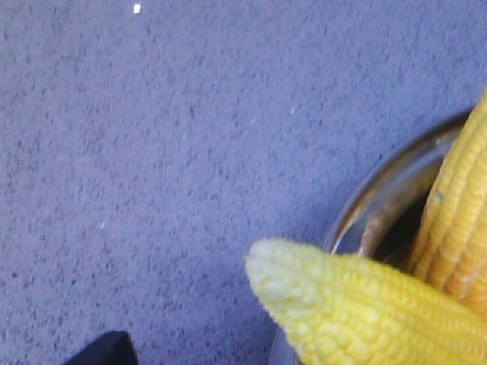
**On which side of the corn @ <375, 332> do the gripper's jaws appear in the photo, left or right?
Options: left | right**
left

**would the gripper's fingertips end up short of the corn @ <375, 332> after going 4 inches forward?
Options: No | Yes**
No

